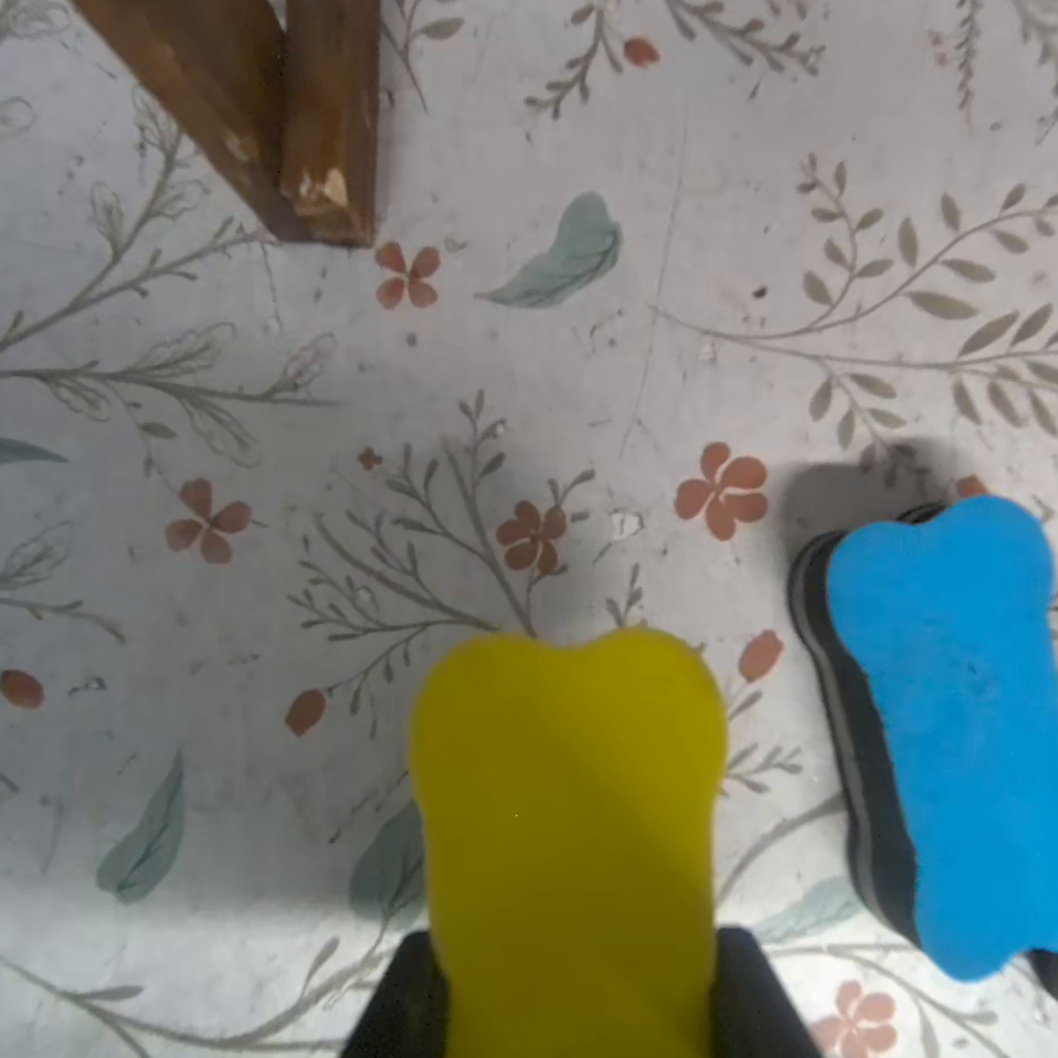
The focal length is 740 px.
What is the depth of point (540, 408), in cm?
13.4
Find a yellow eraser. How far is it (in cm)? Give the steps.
Pixel: (564, 752)
Edge pixels: (430, 921), (713, 919)
Span in pixels = sqrt((713 - 430)^2 + (921 - 919)^2) = 283 px
Physical span ≈ 3.1 cm
Depth = focal length * physical span / span in pixels = 740 * 3.1 / 283 = 8.1 cm
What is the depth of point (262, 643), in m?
0.131
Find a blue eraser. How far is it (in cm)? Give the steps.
Pixel: (984, 858)
Edge pixels: (907, 518), (1009, 958)
Span in pixels = sqrt((1009 - 907)^2 + (958 - 518)^2) = 452 px
Physical span ≈ 6.8 cm
Depth = focal length * physical span / span in pixels = 740 * 6.8 / 452 = 11.1 cm
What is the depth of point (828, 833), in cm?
13.6
